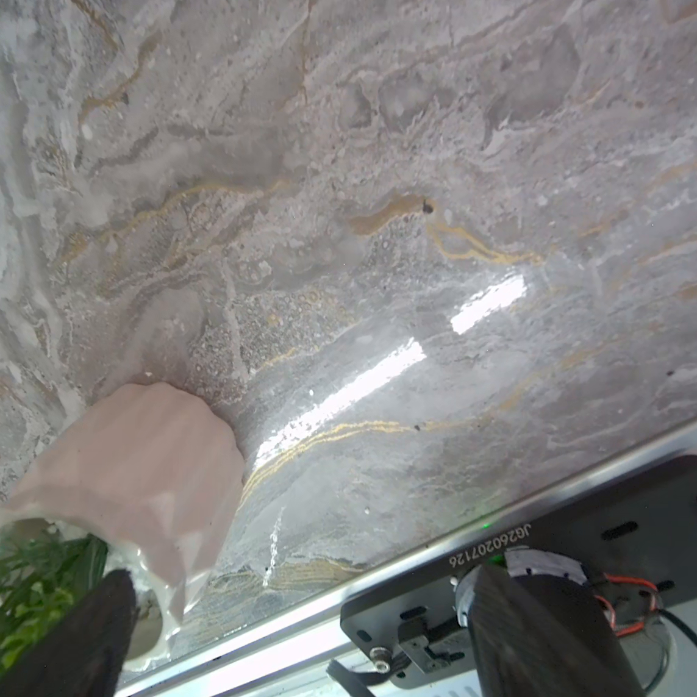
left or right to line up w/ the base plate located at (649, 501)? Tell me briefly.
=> Right!
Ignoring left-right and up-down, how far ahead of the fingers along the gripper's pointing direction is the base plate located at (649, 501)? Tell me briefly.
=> 74 mm forward.
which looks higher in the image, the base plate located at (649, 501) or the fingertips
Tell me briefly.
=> In the image, the base plate located at (649, 501) appears higher than the fingertips.
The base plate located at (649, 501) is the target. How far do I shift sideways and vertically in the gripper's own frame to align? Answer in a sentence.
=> Go 154 mm right and 46 mm down.
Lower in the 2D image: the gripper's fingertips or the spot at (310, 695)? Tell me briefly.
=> The spot at (310, 695) is lower in the 2D image.
